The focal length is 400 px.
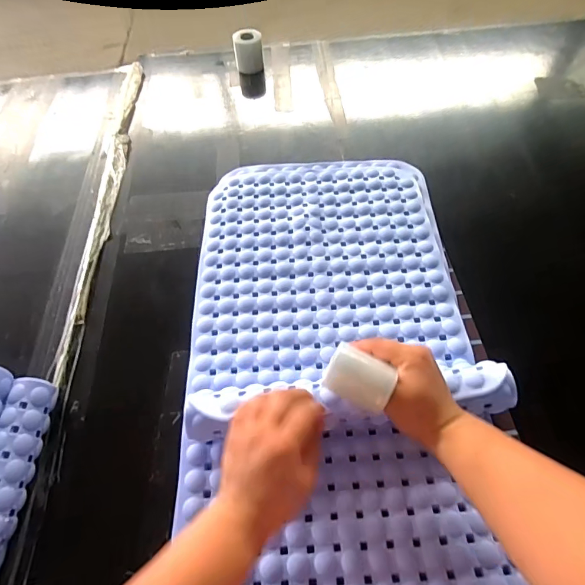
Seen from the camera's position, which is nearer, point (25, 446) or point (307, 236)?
point (25, 446)

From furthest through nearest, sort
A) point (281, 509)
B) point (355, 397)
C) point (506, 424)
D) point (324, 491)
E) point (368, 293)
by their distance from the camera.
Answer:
point (368, 293) > point (506, 424) > point (324, 491) > point (355, 397) > point (281, 509)

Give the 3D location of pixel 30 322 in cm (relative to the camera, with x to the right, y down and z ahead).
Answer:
(-39.9, 4.6, 61.3)

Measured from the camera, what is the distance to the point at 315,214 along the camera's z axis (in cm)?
65.7

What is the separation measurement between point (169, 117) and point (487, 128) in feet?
2.138

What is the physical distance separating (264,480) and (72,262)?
1.648 ft

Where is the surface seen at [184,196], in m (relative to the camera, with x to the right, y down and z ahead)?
(-0.193, -0.172, 0.724)

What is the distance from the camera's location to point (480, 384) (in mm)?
450

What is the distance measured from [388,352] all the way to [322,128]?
0.563 metres

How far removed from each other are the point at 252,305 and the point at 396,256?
228mm

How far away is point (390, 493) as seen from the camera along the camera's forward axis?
1.437ft

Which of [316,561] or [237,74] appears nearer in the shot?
[316,561]

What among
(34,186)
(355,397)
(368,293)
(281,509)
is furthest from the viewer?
(34,186)

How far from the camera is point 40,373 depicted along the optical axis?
0.558 meters

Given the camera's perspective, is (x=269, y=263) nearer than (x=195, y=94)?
Yes

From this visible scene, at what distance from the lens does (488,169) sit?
72.9 cm

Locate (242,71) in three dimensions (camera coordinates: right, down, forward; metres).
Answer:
(-0.115, -0.513, 0.934)

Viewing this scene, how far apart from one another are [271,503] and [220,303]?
29.6 cm

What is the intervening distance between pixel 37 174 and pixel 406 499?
0.841 meters

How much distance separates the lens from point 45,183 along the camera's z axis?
770 millimetres

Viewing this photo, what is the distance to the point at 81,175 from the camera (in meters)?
0.772

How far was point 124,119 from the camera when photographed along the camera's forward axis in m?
0.859

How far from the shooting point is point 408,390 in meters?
0.384
